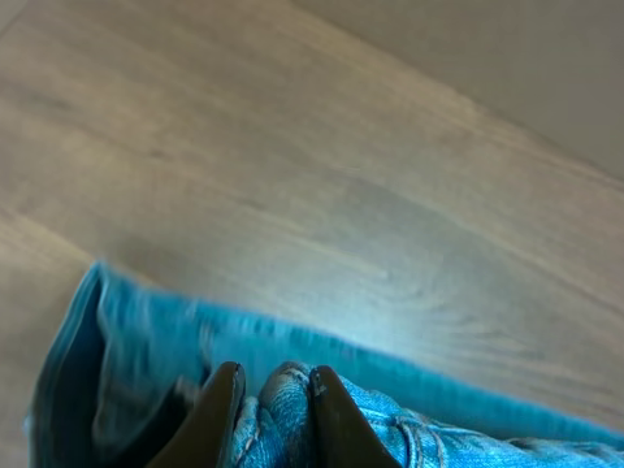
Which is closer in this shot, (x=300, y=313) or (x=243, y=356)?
(x=243, y=356)

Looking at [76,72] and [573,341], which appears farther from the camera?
[573,341]

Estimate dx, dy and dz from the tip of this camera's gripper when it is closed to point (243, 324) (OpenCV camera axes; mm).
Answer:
(-55, 50, 295)

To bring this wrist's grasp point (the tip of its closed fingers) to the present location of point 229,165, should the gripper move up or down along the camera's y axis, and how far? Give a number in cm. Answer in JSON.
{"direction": "up", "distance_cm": 10.5}

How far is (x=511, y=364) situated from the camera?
0.449 meters

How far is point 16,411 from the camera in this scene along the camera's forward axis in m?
0.326

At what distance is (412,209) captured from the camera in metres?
0.471

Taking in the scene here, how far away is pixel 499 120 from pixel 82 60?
1.593ft

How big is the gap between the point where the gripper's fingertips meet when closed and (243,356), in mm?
298

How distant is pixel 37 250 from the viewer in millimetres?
364

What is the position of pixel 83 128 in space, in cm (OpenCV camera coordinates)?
(-22.9, -10.7, 40.6)

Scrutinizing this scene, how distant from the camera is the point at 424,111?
51.2cm

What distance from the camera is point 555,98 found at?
48.4 centimetres

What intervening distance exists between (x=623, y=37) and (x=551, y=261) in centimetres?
23.0

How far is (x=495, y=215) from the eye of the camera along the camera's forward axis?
0.495 meters

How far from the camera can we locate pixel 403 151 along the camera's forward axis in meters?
0.489

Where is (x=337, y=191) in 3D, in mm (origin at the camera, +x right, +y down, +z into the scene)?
(26, -45, 455)

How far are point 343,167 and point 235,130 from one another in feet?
0.403

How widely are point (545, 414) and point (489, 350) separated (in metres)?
0.082

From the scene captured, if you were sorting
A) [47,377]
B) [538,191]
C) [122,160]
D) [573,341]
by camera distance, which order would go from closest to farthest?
[47,377] < [122,160] < [573,341] < [538,191]

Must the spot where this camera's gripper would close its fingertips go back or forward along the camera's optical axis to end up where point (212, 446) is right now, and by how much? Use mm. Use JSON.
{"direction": "back", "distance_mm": 35}

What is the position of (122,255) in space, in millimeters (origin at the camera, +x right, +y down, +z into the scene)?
(-177, 20, 382)

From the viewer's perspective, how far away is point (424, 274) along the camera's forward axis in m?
0.452

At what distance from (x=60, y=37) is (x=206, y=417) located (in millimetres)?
500

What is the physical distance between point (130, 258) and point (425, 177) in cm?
32.6

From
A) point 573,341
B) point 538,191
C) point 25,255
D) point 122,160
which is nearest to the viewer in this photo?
point 25,255
